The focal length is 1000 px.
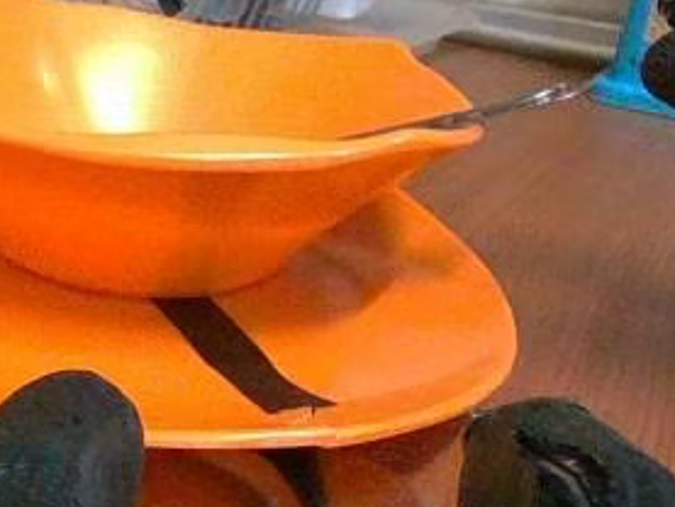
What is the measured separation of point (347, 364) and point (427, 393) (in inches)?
1.21

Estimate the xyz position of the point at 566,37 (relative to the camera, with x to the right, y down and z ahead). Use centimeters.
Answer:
(15.9, -15.1, 74.2)

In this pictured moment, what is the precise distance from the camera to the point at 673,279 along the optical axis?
368 millimetres

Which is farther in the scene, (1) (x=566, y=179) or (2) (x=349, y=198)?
(1) (x=566, y=179)

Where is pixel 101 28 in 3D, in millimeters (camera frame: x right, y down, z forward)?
(-85, -81, 354)

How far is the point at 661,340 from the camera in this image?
0.318 metres

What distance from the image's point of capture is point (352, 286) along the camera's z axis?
11.52 inches

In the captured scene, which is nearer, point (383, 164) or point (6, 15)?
point (383, 164)

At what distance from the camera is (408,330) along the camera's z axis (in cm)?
27.0

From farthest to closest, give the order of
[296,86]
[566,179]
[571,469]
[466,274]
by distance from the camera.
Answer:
[566,179] > [296,86] > [466,274] > [571,469]

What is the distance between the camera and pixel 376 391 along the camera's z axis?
9.22 inches

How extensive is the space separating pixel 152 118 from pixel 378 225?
8.9 centimetres

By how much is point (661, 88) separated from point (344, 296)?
0.098 m

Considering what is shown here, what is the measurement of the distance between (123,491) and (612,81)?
1.986 ft

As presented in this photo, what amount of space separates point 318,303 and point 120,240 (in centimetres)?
6.9

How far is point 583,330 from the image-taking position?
12.42 inches

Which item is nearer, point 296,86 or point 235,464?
point 235,464

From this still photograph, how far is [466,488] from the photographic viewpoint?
0.339 ft

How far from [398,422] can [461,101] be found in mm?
134

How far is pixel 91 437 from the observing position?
0.083m

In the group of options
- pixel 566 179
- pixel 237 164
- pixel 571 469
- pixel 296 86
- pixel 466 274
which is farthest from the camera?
pixel 566 179

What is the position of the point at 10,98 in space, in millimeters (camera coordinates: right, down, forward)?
(-110, -52, 325)

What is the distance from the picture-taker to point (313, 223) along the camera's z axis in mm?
249
